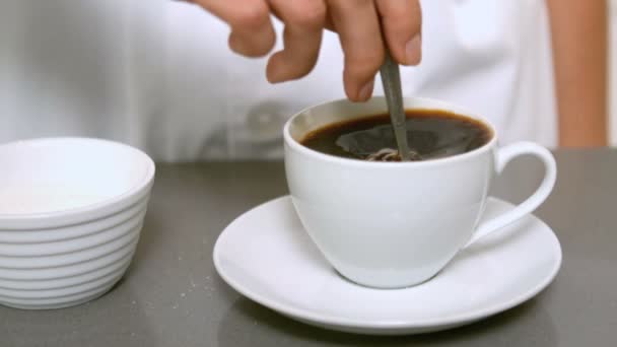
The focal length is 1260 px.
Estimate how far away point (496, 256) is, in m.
0.557
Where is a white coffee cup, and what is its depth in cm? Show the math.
Location: (398, 199)
Edges: (292, 195), (540, 203)
Size in the image = sqrt((540 - 292)^2 + (203 - 195)^2) = 248 px
Physical size: about 10.2 cm
Depth = focal length * physical size / size in the image = 1260 * 10.2 / 248 = 51.8 cm
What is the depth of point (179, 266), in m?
0.575
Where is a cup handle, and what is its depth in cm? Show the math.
Location: (532, 199)
Edges: (465, 248), (543, 147)
Size in the image = sqrt((543 - 465)^2 + (248 - 147)^2) = 128 px
Physical size: about 5.5 cm
Depth = focal length * physical size / size in the image = 1260 * 5.5 / 128 = 54.1 cm
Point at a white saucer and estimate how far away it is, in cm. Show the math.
Location: (351, 306)
Edges: (217, 270), (552, 279)
Size in the image = sqrt((552 - 217)^2 + (279 - 270)^2) = 335 px
Physical size: about 14.2 cm
Depth = focal length * physical size / size in the image = 1260 * 14.2 / 335 = 53.4 cm
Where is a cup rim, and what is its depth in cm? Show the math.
Location: (391, 163)
Edges: (285, 141), (496, 137)
Size in the image = sqrt((496 - 285)^2 + (141 - 137)^2) = 211 px
Physical size: about 8.8 cm
Depth = focal length * physical size / size in the image = 1260 * 8.8 / 211 = 52.5 cm
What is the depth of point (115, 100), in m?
0.721
